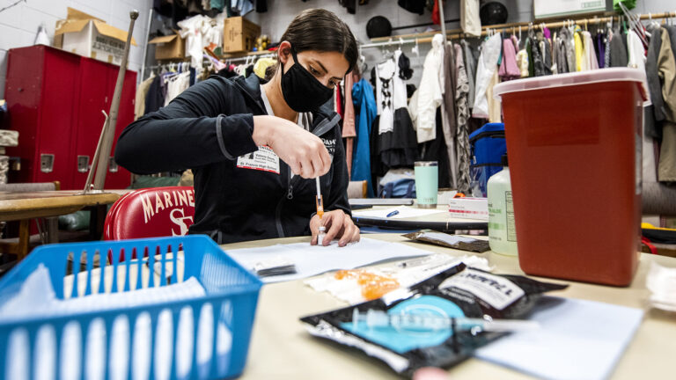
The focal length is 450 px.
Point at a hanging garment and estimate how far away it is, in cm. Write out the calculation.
Pixel: (461, 123)
Edge pixels: (459, 46), (463, 192)
Span in pixels = sqrt((463 - 459)^2 + (192 - 46)^2) = 146 px
Actual span: about 94.9 cm
Distance from the camera = focal length * actual span / span in pixels = 450 * 94.9 / 146 = 292.5 cm
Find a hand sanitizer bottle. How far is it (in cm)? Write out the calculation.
Pixel: (502, 213)
Edge pixels: (503, 156), (503, 253)
Span in pixels = 253 - 156 = 97 px
Actual span: about 15.1 cm
Distance from the camera = focal length * actual span / span in pixels = 450 * 15.1 / 97 = 70.1 cm
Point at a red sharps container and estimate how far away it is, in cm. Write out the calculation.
Pixel: (576, 171)
Edge pixels: (571, 73), (582, 281)
Span in pixels = sqrt((582 - 571)^2 + (281 - 73)^2) = 208 px
Actual span: about 25.0 cm
Distance from the camera = focal length * actual span / span in pixels = 450 * 25.0 / 208 = 54.1 cm
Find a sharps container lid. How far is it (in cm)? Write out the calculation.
Pixel: (574, 80)
Edge pixels: (493, 89), (644, 75)
Span in pixels = sqrt((644 - 493)^2 + (89 - 75)^2) = 152 px
Actual span: about 17.7 cm
Distance from the camera = focal length * actual span / span in pixels = 450 * 17.7 / 152 = 52.4 cm
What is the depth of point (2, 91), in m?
3.206
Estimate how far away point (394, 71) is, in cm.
317.4
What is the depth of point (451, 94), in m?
2.972
